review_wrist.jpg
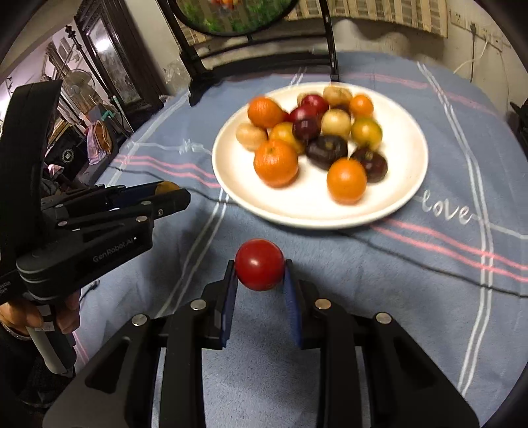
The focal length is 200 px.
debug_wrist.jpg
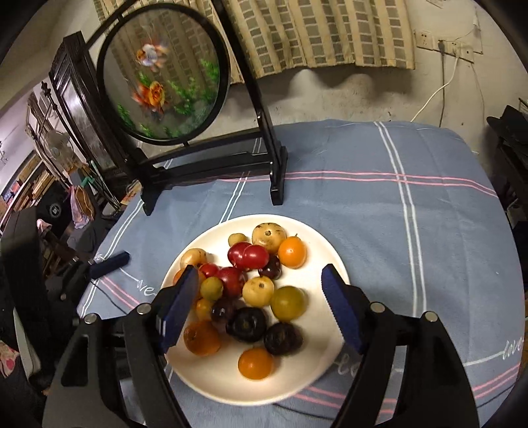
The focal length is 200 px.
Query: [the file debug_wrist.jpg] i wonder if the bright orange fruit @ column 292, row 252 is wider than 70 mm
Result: No.
